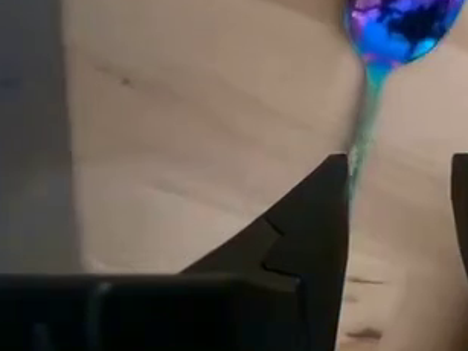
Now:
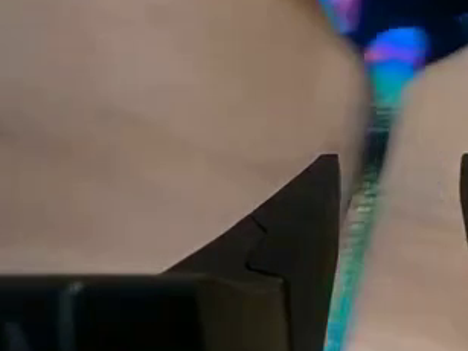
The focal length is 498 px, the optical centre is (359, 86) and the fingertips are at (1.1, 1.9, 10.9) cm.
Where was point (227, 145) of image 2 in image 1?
[280, 107]
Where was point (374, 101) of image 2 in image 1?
[367, 85]
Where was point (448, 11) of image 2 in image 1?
[415, 37]
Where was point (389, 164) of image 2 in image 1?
[374, 124]
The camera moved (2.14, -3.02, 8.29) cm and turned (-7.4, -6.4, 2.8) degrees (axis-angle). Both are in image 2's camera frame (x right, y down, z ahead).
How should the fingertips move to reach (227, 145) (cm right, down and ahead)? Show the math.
Match in image 1: (280, 107)
Lens distortion: small
Corrected for the turn = (280, 107) rotated by (7.4, 6.4, -2.8) degrees = (336, 45)
Shift in x = 336 − 227 = 109 px
Pixels from centre = 336 − 359 = -23 px
Depth = (focal length × move right − pixels from centre × move ahead) ÷ shift = (498 × 2.14 − (-23) × 8.29) ÷ 109 = (1065.72 − (-190.67)) ÷ 109 = 1256.39 ÷ 109 = 11.5 cm
Right of the camera = (x − centre x) × depth ÷ focal length = (227 − 359) × 11.5 ÷ 498 = -3.0 cm
Down from the camera = (y − centre y) × depth ÷ focal length = (145 − 86) × 11.5 ÷ 498 = 1.4 cm
From the fingertips = (right, down, depth) − fingertips = (-3.0, 1.4, 11.5) − (1.1, 1.9, 10.9) = (-4.1, -0.5, 0.6) cm
Between the fingers? maybe
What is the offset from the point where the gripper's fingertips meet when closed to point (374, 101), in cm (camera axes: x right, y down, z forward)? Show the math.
Match in image 1: (367, 85)
Lens distortion: small
Corrected for the turn = (367, 85) rotated by (7.4, 6.4, -2.8) degrees = (422, 18)
Shift in y = 18 − 101 = -83 px
Pixels from centre = 18 − 86 = -68 px
Depth = (focal length × move down − pixels from centre × move ahead) ÷ shift = (498 × (-3.02) − (-68) × 8.29) ÷ (-83) = (-1503.96 − (-563.72)) ÷ (-83) = -940.24 ÷ (-83) = 11.3 cm
Right of the camera = (x − centre x) × depth ÷ focal length = (374 − 359) × 11.3 ÷ 498 = 0.3 cm
Down from the camera = (y − centre y) × depth ÷ focal length = (101 − 86) × 11.3 ÷ 498 = 0.3 cm
From the fingertips = (right, down, depth) − fingertips = (0.3, 0.3, 11.3) − (1.1, 1.9, 10.9) = (-0.8, -1.6, 0.4) cm
Between the fingers? maybe
